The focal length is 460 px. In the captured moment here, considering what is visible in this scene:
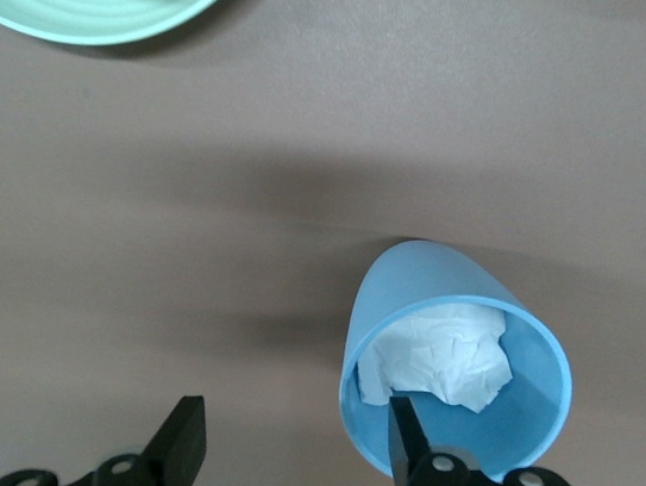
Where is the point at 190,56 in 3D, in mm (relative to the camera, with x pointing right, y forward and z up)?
(-65, 225, 91)

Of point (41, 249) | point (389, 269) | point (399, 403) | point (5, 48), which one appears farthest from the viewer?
point (41, 249)

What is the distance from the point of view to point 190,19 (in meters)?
0.220

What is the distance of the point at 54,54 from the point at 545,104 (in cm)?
24.4

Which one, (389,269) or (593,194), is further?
(593,194)

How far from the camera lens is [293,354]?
27.2 centimetres

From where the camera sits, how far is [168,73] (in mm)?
228

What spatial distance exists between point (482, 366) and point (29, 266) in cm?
24.9

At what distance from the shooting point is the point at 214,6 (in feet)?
0.715

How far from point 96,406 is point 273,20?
0.827 ft

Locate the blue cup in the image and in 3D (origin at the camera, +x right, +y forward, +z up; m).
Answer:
(452, 357), at (0.054, 0.190, -0.047)

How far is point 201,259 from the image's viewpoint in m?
0.257

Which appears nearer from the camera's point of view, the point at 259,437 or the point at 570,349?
the point at 570,349

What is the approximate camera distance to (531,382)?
0.171m

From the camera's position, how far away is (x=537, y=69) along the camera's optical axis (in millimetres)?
219

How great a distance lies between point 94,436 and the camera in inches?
11.76

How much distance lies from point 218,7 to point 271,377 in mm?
202

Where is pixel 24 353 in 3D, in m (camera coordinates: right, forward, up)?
(-0.184, 0.282, -0.068)
